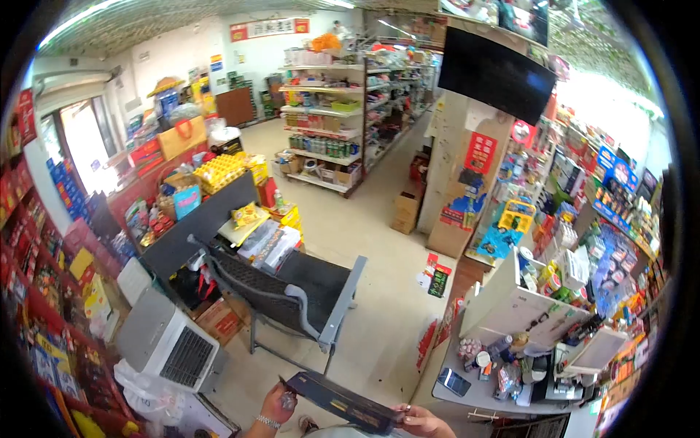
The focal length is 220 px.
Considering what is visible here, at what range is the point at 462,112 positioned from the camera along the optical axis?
1.202m

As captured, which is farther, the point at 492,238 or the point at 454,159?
the point at 492,238

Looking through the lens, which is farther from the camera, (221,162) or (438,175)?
(438,175)

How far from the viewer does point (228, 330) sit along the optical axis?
1.256 metres

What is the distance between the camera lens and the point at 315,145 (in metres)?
2.464

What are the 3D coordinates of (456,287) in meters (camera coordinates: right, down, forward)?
(1.095, 0.621, 1.769)

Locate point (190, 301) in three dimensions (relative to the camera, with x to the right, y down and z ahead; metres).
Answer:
(-1.041, 0.580, 1.280)

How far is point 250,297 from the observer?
104.5 centimetres

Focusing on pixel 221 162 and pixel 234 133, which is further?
pixel 234 133

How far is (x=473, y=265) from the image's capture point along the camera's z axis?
2068mm

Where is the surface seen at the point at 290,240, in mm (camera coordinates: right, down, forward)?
(-322, 146, 1543)

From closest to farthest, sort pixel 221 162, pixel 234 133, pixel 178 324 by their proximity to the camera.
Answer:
pixel 178 324 → pixel 221 162 → pixel 234 133

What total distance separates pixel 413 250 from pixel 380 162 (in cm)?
153.7

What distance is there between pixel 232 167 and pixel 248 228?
1.371 ft

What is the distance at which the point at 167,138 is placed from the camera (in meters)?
1.118

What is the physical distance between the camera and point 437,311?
5.071 feet

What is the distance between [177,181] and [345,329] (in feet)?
5.062

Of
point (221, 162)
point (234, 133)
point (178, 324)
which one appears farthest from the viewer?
point (234, 133)

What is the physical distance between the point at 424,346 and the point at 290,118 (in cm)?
259.9

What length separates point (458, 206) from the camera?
5.248 feet

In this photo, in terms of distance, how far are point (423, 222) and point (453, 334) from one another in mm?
1379

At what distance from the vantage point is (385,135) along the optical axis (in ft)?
10.972

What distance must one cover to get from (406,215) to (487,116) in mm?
1294
